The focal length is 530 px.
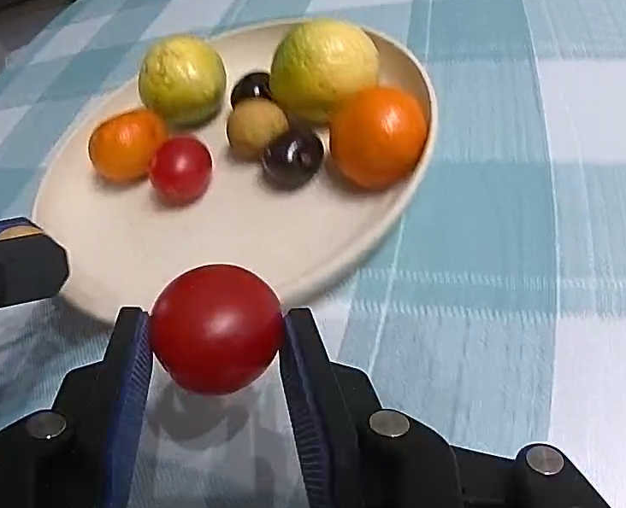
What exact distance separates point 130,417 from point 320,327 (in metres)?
0.092

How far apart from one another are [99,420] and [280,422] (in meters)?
0.085

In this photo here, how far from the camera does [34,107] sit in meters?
0.349

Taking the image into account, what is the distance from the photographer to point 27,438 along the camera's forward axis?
0.213 ft

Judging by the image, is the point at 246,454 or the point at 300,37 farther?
the point at 300,37

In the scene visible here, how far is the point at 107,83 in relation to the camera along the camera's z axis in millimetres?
332

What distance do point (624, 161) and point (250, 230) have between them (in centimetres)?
14.7

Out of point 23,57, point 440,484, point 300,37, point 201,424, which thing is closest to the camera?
point 440,484

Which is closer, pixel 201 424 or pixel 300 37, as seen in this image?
pixel 201 424

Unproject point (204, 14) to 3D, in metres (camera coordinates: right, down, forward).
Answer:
(-0.076, -0.177, 0.352)

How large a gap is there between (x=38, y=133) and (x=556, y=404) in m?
0.340

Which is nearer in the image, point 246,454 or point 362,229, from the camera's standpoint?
point 246,454

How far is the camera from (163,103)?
0.228 metres

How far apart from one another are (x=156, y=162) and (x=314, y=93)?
0.070 metres

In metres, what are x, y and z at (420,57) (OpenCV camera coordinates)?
(0.056, -0.094, 0.243)

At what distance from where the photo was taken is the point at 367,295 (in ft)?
0.559

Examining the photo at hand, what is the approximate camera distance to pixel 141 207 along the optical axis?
22.2cm

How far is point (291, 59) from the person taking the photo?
198 millimetres

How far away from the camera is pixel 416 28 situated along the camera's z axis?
0.853 ft

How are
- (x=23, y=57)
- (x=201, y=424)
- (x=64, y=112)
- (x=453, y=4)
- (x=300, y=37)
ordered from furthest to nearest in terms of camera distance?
(x=23, y=57), (x=64, y=112), (x=453, y=4), (x=300, y=37), (x=201, y=424)

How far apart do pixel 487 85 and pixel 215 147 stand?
0.127 meters

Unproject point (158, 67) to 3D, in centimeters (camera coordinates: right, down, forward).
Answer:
(-7.0, -8.6, 22.3)

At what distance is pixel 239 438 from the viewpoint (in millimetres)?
150
